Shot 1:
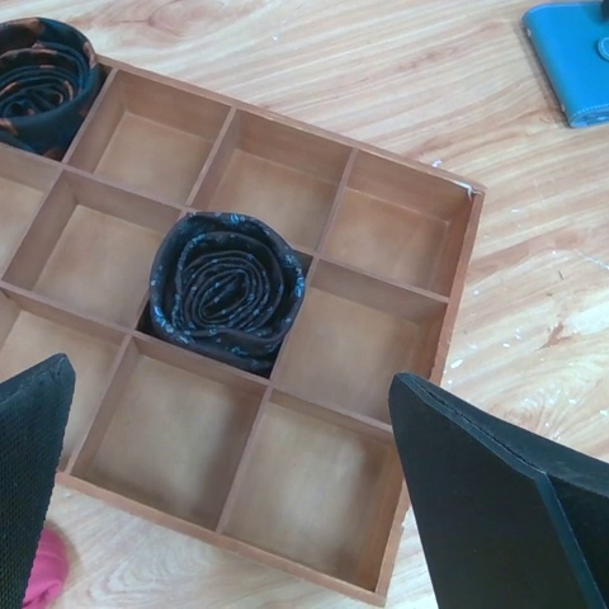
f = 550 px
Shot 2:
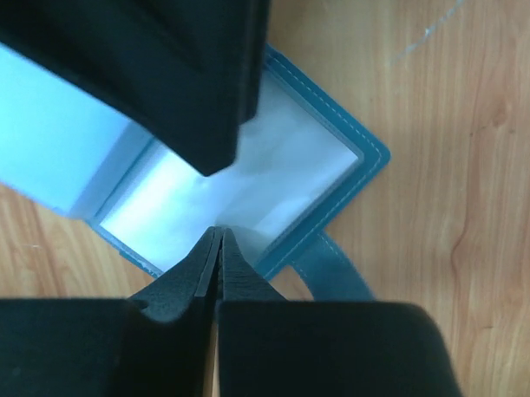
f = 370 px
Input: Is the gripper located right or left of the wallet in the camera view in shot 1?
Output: left
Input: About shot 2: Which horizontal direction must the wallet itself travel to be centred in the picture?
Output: right
